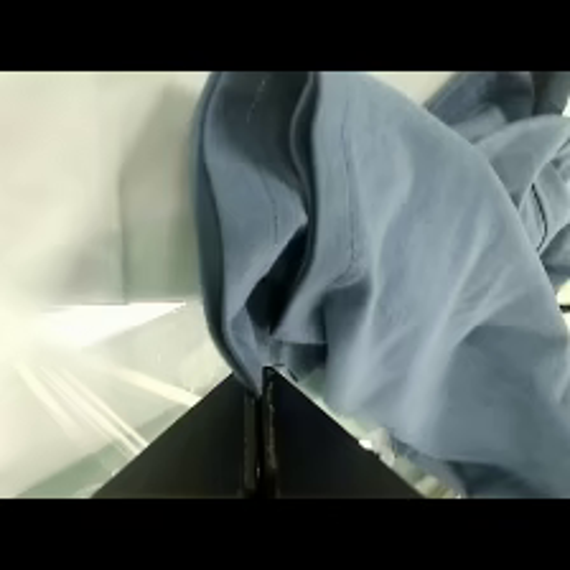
Estimate how far from the lens pixel (52, 334) is. Measure in centimeters. Format: JSON
=> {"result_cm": 17.0}
What depth does the camera see pixel (153, 222) at (centimeters)? Format: JSON
=> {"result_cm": 17.9}
Out of pixel (87, 159) and pixel (100, 301), which is closer in? Format: JSON
=> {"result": "pixel (87, 159)"}
Which is at less depth: pixel (49, 347) or pixel (153, 339)? Format: JSON
=> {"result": "pixel (49, 347)"}
does pixel (148, 207) exceed 30 cm in distance from the camera
Format: JSON
=> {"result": false}
